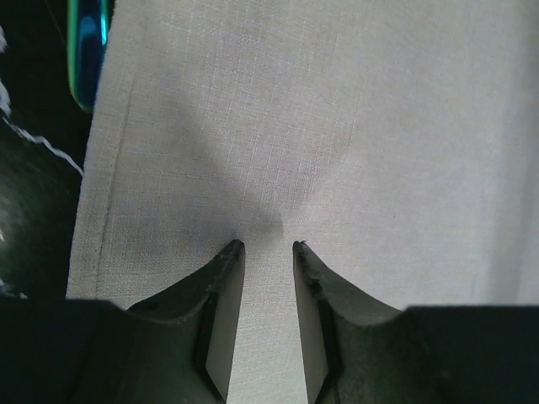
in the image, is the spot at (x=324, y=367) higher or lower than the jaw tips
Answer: In the image, the spot at (x=324, y=367) appears lower than the jaw tips.
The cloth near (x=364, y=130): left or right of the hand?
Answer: Relative to the end effector, the cloth near (x=364, y=130) falls on the right.
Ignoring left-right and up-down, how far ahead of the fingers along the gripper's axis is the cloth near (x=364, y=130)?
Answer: Along where the gripper points, the separation between its tips and the cloth near (x=364, y=130) is 55mm.
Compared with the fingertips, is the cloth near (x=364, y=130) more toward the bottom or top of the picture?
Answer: The cloth near (x=364, y=130) is closer to the top edge than the fingertips.
